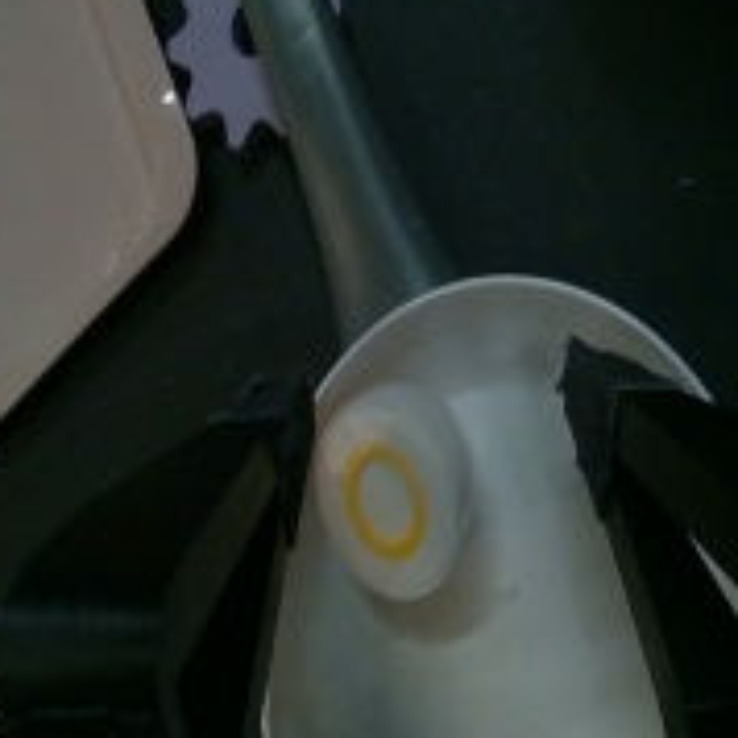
[request] Quick one: depth of pixel column 221, row 267?
A. 20 centimetres B. 11 centimetres
[reply] A
[request] distance camera the pink tray at pixel column 2, row 151
A. 21 centimetres B. 42 centimetres
[reply] A
[request] How far is pixel column 644, row 304 from the pink tray at pixel column 2, row 151?
A. 20 centimetres B. 11 centimetres C. 64 centimetres D. 36 centimetres
[reply] A
[request] How far does pixel column 2, row 147 lie from the point of view of this shot?
A. 21 centimetres B. 12 centimetres
[reply] A
[request] If I drew a straight line from pixel column 68, row 217 to pixel column 221, row 267, how long would it be?
A. 35 centimetres B. 5 centimetres C. 10 centimetres D. 18 centimetres
[reply] B
[request] So how far away from us is pixel column 644, row 304 in this picture?
A. 18 centimetres B. 10 centimetres C. 32 centimetres
[reply] A
